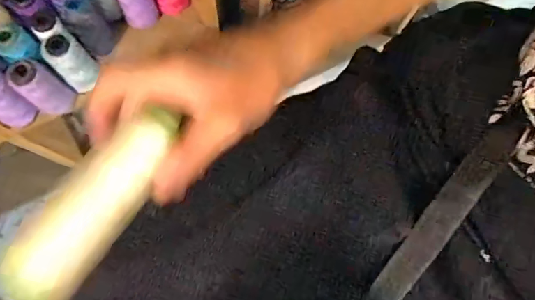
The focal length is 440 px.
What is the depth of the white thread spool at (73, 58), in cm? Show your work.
Edge pixels: (46, 38), (92, 89)
Physical size ≈ 9.2 cm
Apparent size = √((92 − 46)² + (89 − 38)²) = 69 px
Distance = focal length × physical size / apparent size = 440 × 9.2 / 69 = 58.7 cm
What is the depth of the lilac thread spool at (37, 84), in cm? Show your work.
Edge pixels: (14, 63), (69, 114)
Physical size ≈ 9.8 cm
Apparent size = √((69 − 14)² + (114 − 63)²) = 75 px
Distance = focal length × physical size / apparent size = 440 × 9.8 / 75 = 57.5 cm
